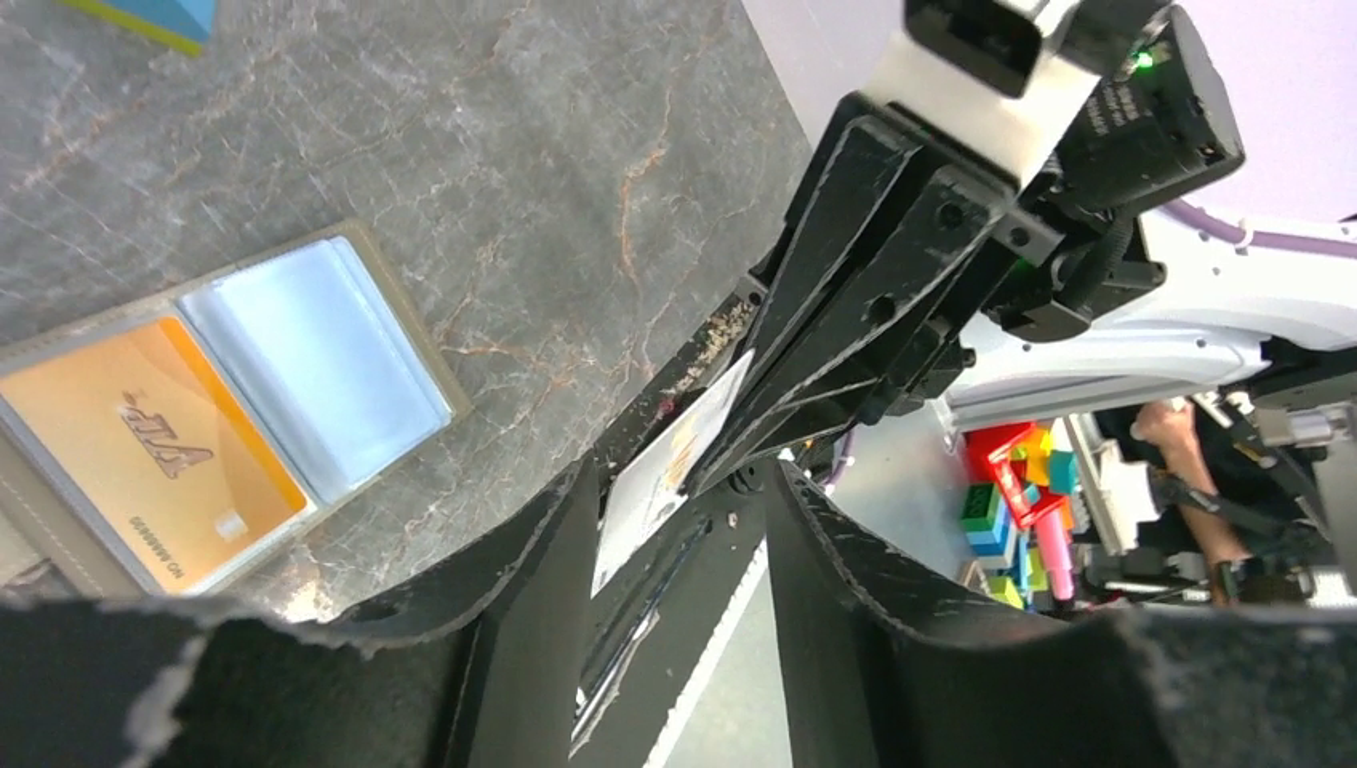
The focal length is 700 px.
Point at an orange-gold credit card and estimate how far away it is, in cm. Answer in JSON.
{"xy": [128, 408], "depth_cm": 23.3}
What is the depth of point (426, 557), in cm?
31.2
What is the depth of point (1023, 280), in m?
0.30
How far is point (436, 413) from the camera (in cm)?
31.9
